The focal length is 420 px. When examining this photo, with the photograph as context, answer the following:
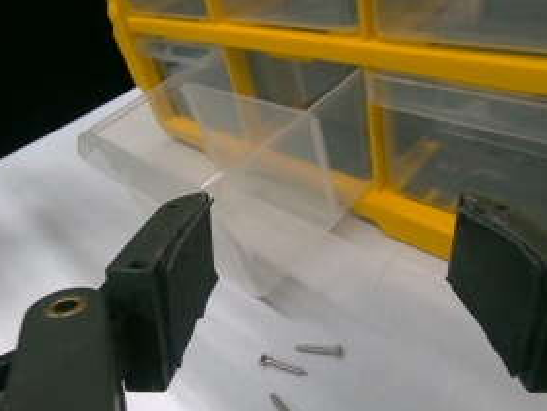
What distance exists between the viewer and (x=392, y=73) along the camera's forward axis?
7.99 inches

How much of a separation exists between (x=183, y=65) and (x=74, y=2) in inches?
22.79

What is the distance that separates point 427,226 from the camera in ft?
0.77

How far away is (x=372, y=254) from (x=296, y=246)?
0.182ft

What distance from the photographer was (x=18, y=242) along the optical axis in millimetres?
355

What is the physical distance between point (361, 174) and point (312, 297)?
0.08m

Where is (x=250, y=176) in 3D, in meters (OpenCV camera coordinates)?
(-0.010, -0.013, 0.185)

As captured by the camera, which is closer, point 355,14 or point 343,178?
point 355,14

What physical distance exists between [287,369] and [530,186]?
0.15m

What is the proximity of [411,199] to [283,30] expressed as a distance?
0.12 metres

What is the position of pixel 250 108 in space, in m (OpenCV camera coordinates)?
(-0.012, -0.054, 0.238)

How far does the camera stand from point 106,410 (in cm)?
5.1

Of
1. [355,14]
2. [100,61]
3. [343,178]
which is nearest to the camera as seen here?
[355,14]

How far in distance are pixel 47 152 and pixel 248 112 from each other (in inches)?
12.72

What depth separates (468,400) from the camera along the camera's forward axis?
0.18m

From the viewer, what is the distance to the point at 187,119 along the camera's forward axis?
285 mm

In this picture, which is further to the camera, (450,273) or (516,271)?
(450,273)

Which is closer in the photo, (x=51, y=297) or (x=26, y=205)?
(x=51, y=297)

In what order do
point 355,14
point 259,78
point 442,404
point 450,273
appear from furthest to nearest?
point 259,78 → point 355,14 → point 442,404 → point 450,273

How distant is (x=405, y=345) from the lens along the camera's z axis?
0.679 feet

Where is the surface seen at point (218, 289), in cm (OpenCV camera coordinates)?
(-3.4, 5.3, 26.7)

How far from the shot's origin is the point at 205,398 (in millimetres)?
213

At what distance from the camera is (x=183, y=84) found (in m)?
0.28
